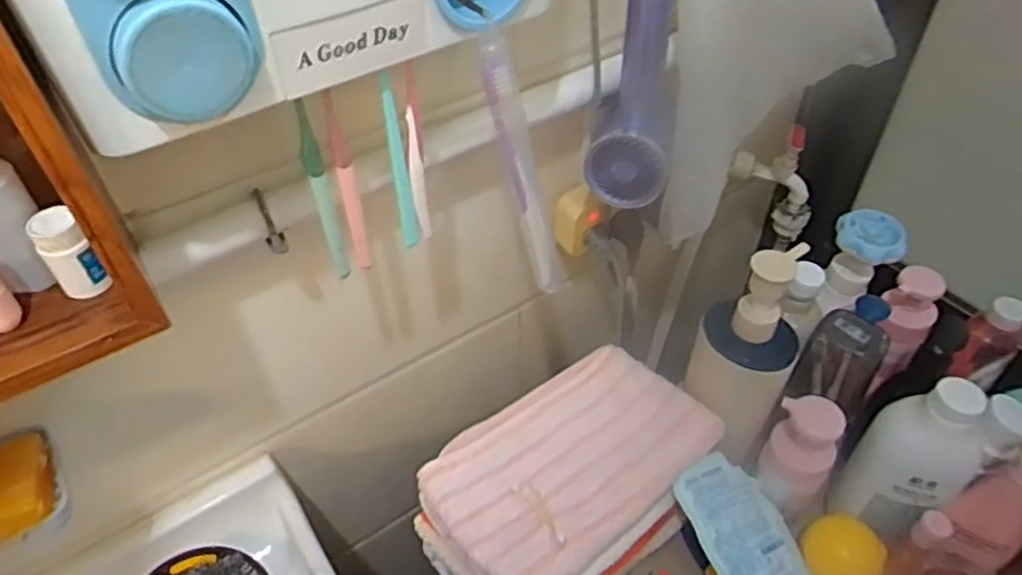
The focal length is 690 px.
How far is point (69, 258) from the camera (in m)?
0.40
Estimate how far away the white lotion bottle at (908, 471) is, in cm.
58.9
